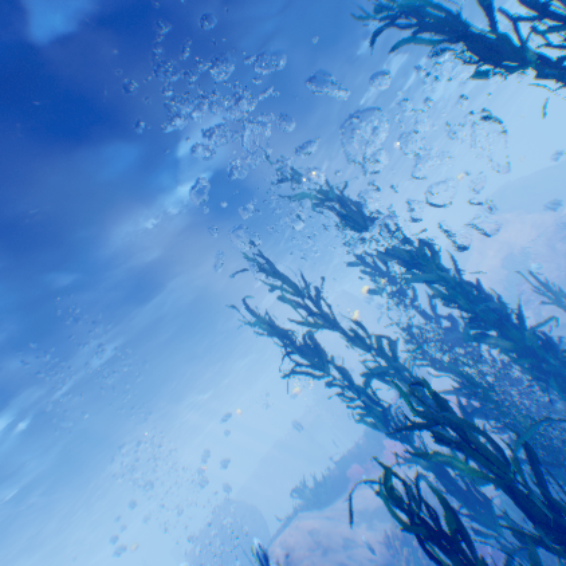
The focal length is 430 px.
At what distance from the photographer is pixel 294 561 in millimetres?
14158

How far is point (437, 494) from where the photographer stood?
15.0 feet

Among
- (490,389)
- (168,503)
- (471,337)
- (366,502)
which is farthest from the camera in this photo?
(168,503)

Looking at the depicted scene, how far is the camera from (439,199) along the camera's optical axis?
68.6 m

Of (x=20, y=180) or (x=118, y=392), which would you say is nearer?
(x=20, y=180)

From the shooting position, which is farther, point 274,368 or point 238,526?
point 274,368

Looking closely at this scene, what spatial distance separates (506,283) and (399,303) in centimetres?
1849

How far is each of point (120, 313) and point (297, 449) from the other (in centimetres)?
2931

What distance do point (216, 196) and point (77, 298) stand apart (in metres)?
5.67

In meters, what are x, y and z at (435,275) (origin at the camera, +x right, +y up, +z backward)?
(2.56, 0.18, -7.54)

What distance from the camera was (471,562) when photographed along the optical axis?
173 inches

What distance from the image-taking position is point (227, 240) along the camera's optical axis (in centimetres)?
1831

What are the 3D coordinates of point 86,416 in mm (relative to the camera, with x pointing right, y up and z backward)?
(-9322, -6142, -20508)

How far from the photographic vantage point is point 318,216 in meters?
26.0

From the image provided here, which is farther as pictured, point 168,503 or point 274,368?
point 168,503

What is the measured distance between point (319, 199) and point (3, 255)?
24.0 ft

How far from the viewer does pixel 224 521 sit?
29048mm

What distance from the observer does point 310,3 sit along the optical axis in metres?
11.1

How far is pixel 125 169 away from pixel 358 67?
1049 cm

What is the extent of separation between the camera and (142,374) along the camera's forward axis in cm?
2232

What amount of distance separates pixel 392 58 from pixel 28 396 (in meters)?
19.4

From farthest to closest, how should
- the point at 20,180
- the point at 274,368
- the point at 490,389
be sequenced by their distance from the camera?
the point at 274,368 → the point at 20,180 → the point at 490,389

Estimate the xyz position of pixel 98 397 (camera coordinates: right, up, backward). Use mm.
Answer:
(-8555, -5145, -19982)
